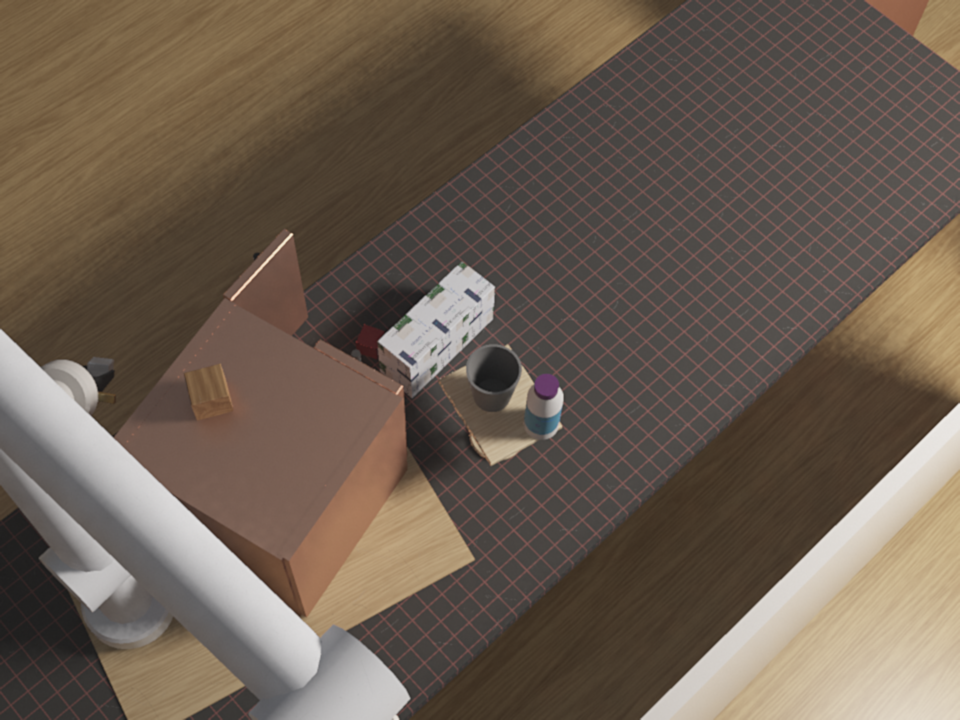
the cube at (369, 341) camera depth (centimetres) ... 192
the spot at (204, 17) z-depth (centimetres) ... 314
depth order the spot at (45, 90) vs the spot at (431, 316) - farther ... spot at (45, 90)
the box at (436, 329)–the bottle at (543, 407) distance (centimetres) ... 24
